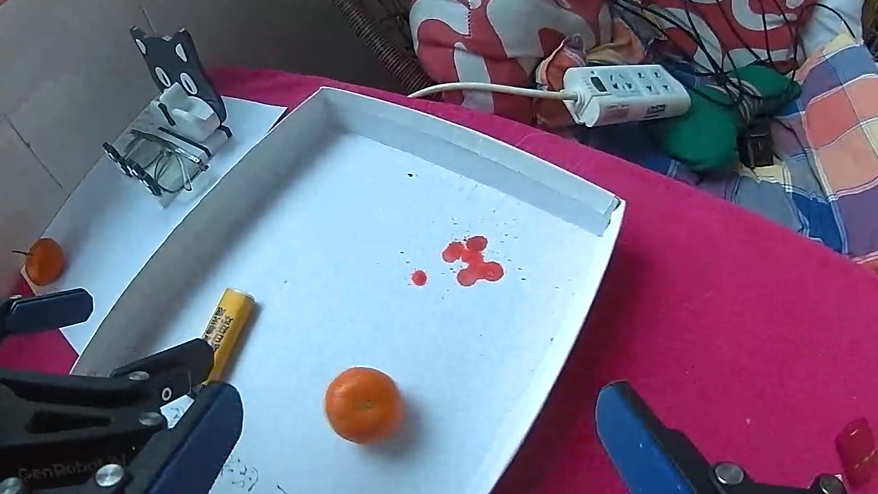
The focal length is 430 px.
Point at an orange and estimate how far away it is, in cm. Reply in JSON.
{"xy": [363, 403], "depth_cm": 20.4}
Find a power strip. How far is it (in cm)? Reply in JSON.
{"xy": [612, 96], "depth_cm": 31.2}
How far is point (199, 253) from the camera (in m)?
0.28
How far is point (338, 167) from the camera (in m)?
0.33
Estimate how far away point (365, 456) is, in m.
0.21
